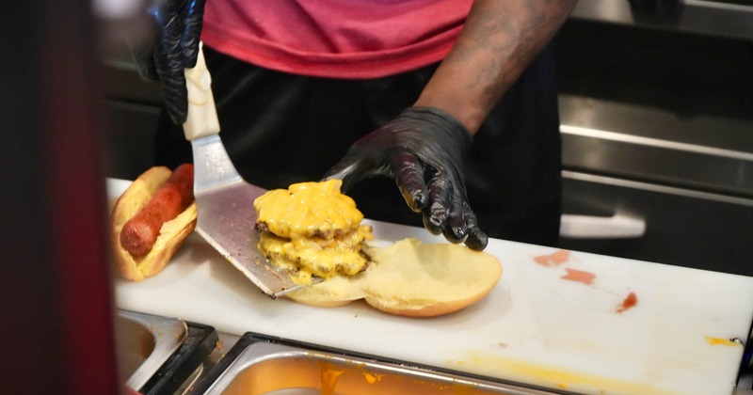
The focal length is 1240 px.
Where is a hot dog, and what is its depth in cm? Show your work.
Location: (154, 221)
Edges: (126, 278), (179, 166)
Span in the image = sqrt((179 - 126)^2 + (278 - 166)^2) = 124 px
Real span: about 12.2 cm
Distance from the camera = focal length * real span / span in the image = 1240 * 12.2 / 124 = 122.0 cm
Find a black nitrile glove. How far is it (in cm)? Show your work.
Location: (421, 169)
Edges: (376, 130), (487, 237)
Span in the image = sqrt((487 - 376)^2 + (237 - 130)^2) = 154 px
Real span: about 15.5 cm
Distance from the camera = focal length * real span / span in the image = 1240 * 15.5 / 154 = 124.8 cm
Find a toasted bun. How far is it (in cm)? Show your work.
Location: (413, 280)
Edges: (289, 295), (500, 271)
Span in the image = sqrt((500 - 289)^2 + (295 - 271)^2) = 212 px
Real span: about 19.8 cm
Distance from the camera = focal length * real span / span in the image = 1240 * 19.8 / 212 = 115.8 cm
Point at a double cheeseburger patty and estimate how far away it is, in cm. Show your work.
Location: (312, 230)
Edges: (253, 204), (368, 258)
Span in the image = sqrt((368 - 253)^2 + (258 - 204)^2) = 127 px
Real span: about 11.8 cm
Distance from the camera = focal length * real span / span in the image = 1240 * 11.8 / 127 = 115.2 cm
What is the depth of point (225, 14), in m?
1.465
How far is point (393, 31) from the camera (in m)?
1.415
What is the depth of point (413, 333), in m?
1.122
